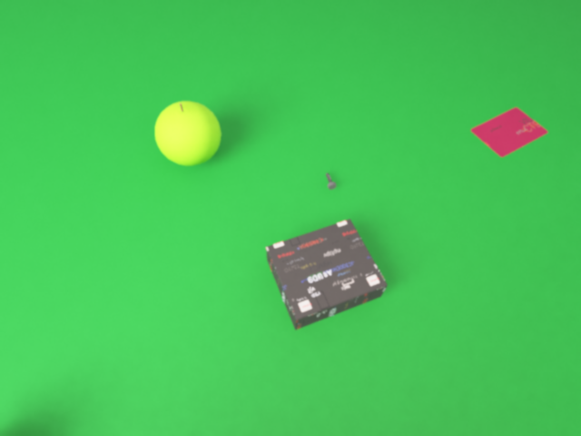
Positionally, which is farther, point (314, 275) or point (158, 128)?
point (158, 128)

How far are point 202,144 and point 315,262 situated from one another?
17.6 centimetres

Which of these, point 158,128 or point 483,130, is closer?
point 158,128

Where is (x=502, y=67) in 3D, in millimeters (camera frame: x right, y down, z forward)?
(308, -219, 576)

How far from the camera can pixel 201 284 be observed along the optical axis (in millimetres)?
383

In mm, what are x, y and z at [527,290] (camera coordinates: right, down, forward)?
(233, 71, 388)

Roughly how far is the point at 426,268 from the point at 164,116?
31.3cm

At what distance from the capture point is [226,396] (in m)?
0.330

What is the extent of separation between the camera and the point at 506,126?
0.509 metres

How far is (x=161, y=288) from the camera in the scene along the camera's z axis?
1.248ft

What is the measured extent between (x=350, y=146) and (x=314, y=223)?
12.2cm

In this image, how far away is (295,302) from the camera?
1.132 ft

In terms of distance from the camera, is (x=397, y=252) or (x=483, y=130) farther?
(x=483, y=130)

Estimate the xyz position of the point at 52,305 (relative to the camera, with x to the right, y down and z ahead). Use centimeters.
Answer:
(-22.2, 8.2, 36.9)

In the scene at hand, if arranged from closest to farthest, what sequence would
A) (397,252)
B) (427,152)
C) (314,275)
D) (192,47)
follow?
(314,275), (397,252), (427,152), (192,47)

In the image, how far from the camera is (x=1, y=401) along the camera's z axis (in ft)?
1.063

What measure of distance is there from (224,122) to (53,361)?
318 mm

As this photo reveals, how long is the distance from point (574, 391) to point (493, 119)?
0.330 m

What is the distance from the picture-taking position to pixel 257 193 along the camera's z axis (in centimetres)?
44.3

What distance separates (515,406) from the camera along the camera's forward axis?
0.331m

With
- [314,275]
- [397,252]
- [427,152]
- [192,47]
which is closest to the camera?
[314,275]

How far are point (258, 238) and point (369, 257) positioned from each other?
0.384ft

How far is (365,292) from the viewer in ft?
1.153
